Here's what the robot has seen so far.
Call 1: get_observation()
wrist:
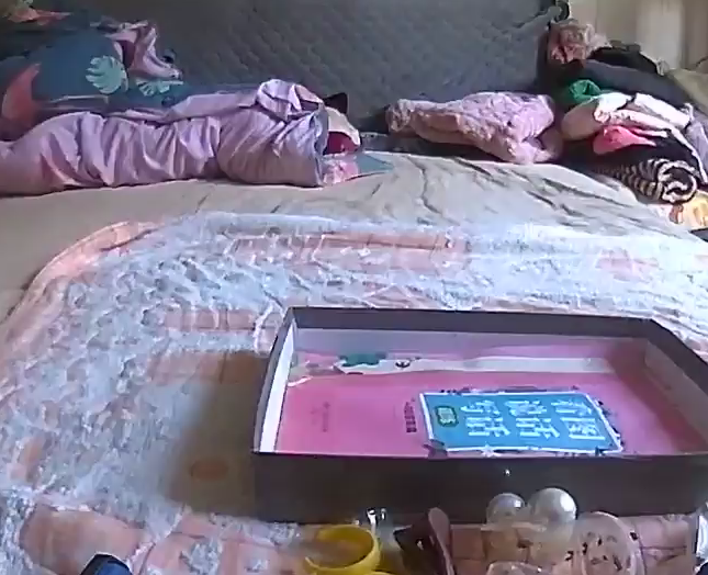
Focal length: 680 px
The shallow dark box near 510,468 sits 0.314 metres from the camera.
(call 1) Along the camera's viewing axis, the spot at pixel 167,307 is 0.635 metres out.
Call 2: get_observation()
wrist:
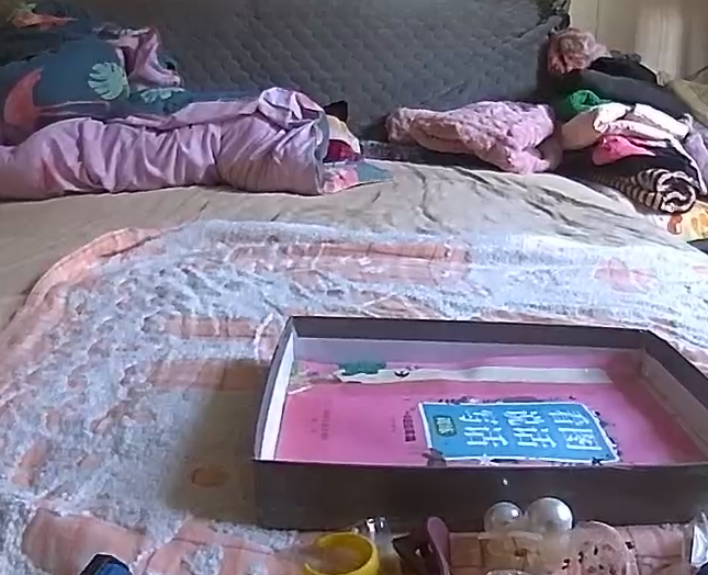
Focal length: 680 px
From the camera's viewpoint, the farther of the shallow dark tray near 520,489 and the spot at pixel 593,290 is the spot at pixel 593,290.
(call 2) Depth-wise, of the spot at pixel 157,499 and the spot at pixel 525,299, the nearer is the spot at pixel 157,499.
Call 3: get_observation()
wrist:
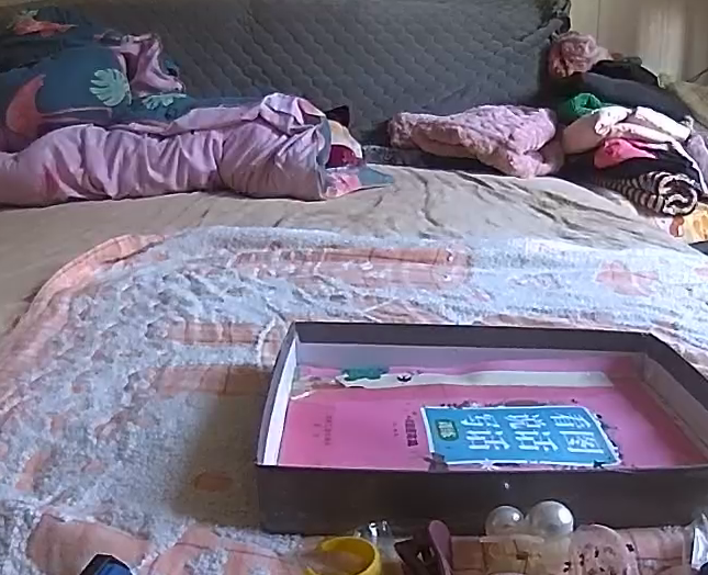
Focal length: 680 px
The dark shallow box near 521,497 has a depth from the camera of 0.320 metres.
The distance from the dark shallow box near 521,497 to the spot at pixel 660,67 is 2.575 metres.
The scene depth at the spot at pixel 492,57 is 2.178 metres.
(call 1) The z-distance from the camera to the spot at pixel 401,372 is 0.498 metres.
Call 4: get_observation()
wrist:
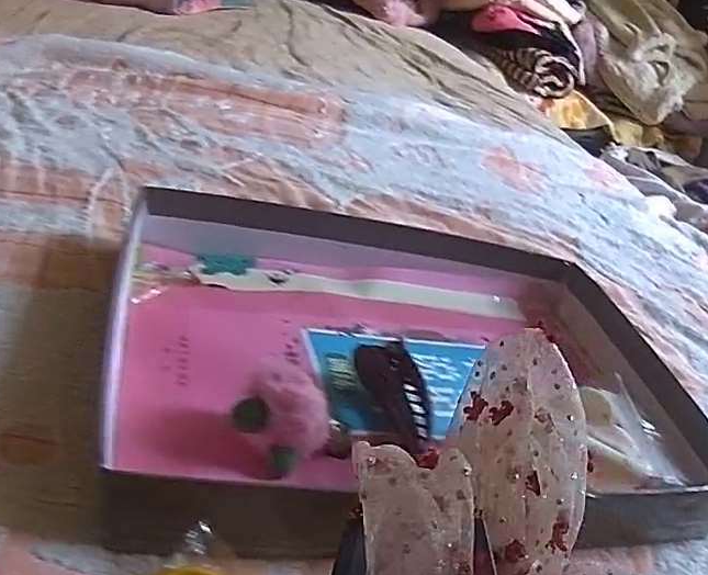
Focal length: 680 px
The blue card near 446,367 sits 0.363 metres from the camera.
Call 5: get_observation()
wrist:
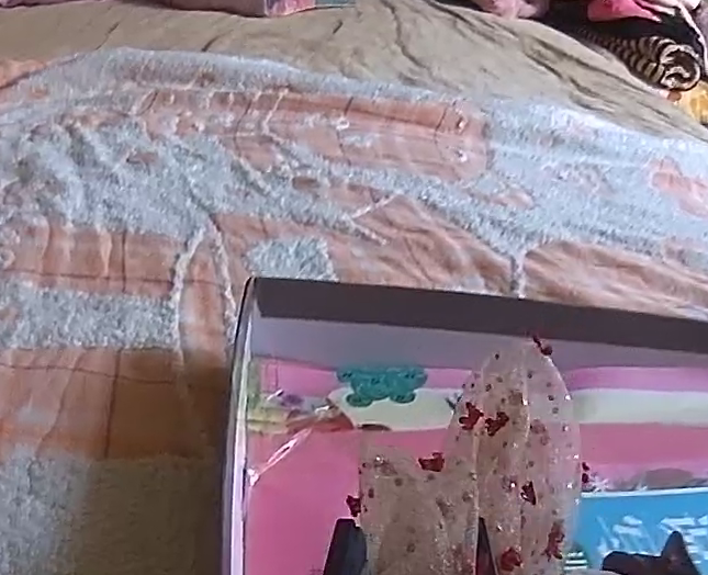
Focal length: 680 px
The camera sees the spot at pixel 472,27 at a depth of 1.216 metres.
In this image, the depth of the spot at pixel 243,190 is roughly 0.418 metres.
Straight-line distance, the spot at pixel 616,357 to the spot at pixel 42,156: 0.380 metres.
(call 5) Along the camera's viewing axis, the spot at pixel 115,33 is 0.838 metres out.
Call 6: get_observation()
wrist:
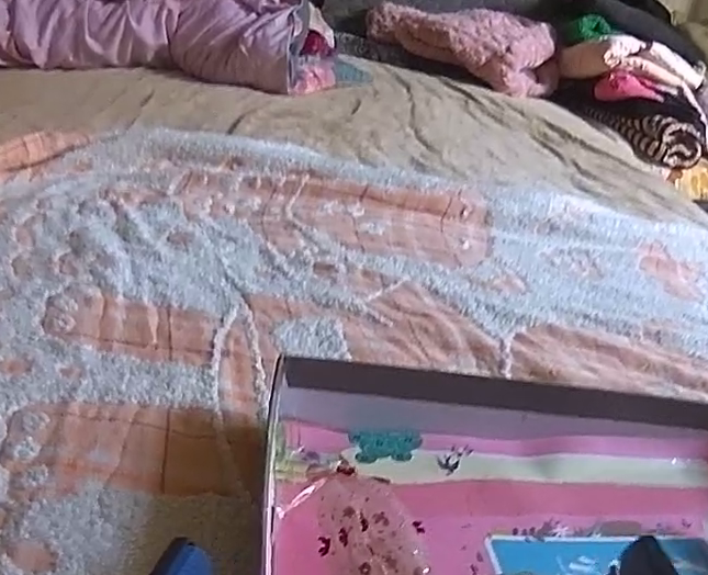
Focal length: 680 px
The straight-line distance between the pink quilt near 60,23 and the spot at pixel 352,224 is 0.869 metres.
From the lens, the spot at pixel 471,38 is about 1.567 metres away.
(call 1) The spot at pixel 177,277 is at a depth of 0.733 metres.
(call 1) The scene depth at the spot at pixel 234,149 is 1.441 metres.
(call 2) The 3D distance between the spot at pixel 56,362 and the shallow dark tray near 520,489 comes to 0.393 metres.
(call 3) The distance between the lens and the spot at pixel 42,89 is 1.420 metres.
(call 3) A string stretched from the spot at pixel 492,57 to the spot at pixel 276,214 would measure 1.282 metres.
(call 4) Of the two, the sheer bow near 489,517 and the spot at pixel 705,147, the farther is the spot at pixel 705,147.
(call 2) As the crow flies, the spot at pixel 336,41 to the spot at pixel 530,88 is 0.664 metres.
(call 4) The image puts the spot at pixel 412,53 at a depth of 1.338 metres.
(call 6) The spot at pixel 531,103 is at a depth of 1.545 metres.
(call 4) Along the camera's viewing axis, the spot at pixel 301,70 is 0.942 metres out.
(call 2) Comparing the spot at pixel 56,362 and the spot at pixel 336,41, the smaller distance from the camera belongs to the spot at pixel 56,362.
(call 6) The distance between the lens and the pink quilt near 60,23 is 1.110 metres.
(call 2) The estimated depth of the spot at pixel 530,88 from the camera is 2.175 metres.
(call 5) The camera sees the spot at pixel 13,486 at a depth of 0.196 metres.
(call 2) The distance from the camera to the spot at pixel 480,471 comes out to 0.315 metres.
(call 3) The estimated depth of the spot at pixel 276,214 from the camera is 1.251 metres.
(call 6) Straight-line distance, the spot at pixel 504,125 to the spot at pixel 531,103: 0.398 metres.
